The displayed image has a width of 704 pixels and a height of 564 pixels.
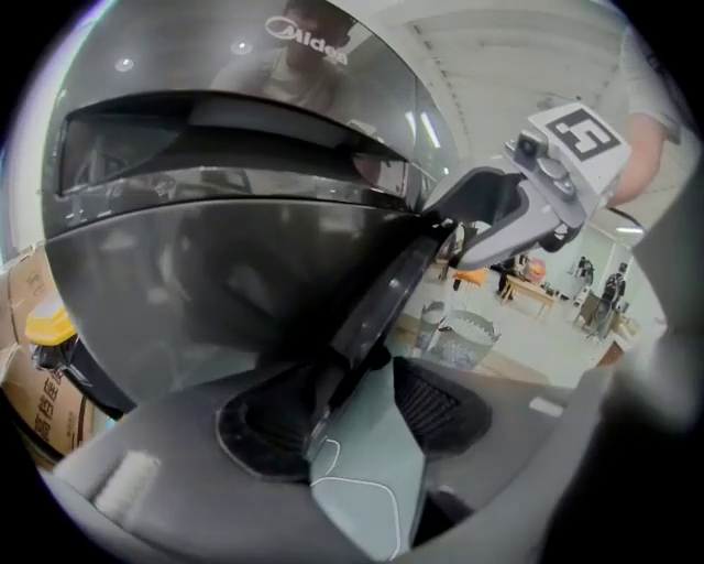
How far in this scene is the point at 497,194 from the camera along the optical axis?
13.1cm

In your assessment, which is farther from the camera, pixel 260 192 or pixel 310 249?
pixel 310 249

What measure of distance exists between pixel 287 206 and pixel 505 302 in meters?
3.416

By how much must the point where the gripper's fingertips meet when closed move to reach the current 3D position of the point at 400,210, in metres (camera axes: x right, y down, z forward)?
(0.034, -0.115, 0.030)

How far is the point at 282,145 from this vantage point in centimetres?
5.6

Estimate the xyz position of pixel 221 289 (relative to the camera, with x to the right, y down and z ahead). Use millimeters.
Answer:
(-58, 4, 60)

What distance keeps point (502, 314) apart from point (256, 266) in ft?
9.518

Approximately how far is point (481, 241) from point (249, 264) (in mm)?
151

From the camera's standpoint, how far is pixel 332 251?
10.1cm

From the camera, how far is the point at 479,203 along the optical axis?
149 millimetres

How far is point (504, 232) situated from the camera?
3.86 inches

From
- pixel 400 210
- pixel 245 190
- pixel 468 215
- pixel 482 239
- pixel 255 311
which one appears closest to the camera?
pixel 245 190

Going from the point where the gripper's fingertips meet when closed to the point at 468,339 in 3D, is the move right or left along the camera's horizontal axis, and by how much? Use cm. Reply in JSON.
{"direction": "right", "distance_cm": 57.6}

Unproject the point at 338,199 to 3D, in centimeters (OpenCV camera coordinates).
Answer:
(-0.9, -4.5, 8.8)

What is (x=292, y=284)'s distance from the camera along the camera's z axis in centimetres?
8.8

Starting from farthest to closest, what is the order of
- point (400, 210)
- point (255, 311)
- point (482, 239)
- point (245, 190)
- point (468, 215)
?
point (468, 215) → point (400, 210) → point (482, 239) → point (255, 311) → point (245, 190)

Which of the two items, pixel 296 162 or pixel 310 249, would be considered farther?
pixel 310 249

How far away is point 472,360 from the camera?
0.768 metres

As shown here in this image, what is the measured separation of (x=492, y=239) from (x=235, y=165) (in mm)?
160

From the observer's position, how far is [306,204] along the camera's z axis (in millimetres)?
76

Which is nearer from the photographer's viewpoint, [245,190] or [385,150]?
[245,190]

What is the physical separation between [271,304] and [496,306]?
3047 millimetres

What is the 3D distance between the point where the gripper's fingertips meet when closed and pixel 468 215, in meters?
0.186

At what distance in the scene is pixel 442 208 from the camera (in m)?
0.140

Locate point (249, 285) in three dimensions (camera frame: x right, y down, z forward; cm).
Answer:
(-5.0, 0.3, 7.0)

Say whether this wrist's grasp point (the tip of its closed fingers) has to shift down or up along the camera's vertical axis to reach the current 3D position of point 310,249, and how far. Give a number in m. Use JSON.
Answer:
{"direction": "up", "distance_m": 0.070}

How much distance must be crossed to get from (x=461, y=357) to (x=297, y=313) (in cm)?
101.0
